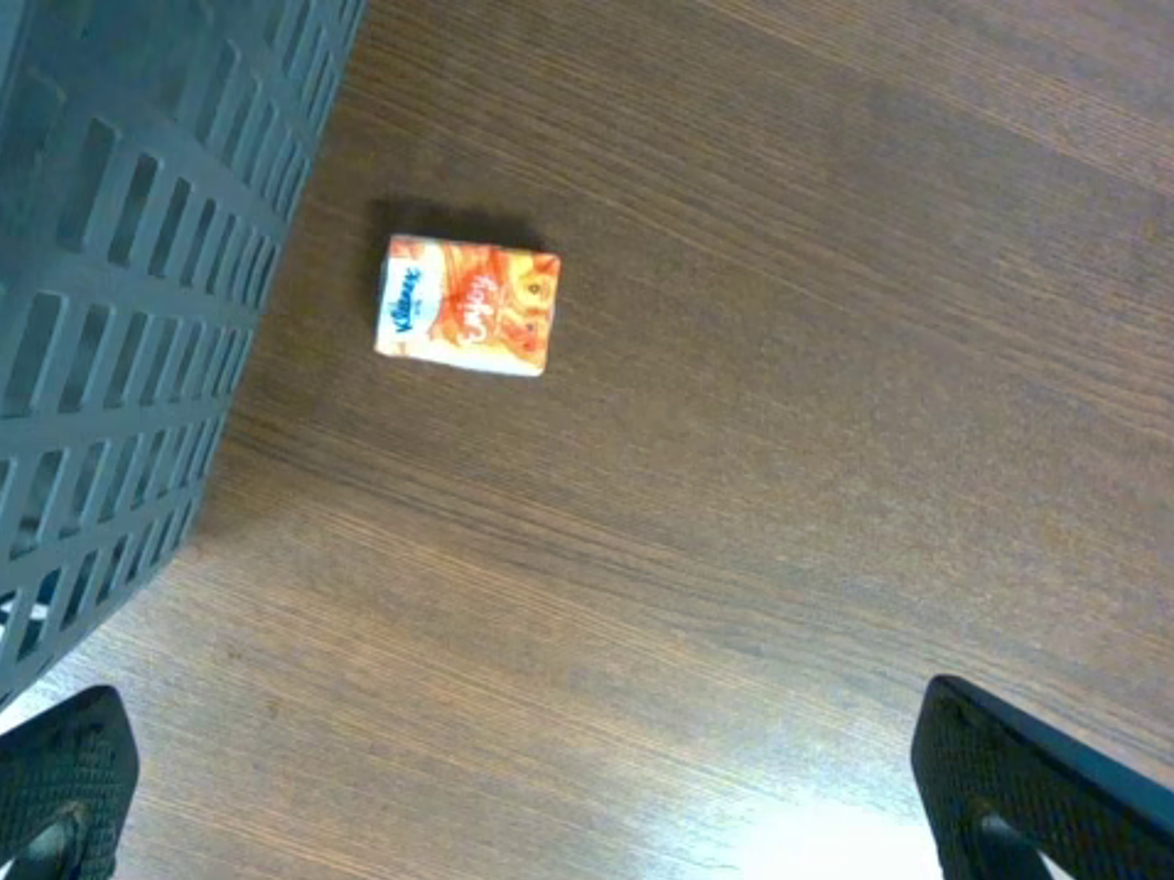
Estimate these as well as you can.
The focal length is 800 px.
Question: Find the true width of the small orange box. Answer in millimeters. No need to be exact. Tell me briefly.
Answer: The small orange box has a width of 74 mm.

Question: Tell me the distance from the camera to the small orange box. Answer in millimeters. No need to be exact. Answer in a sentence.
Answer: Relative to the camera, the small orange box sits at a depth of 345 mm.

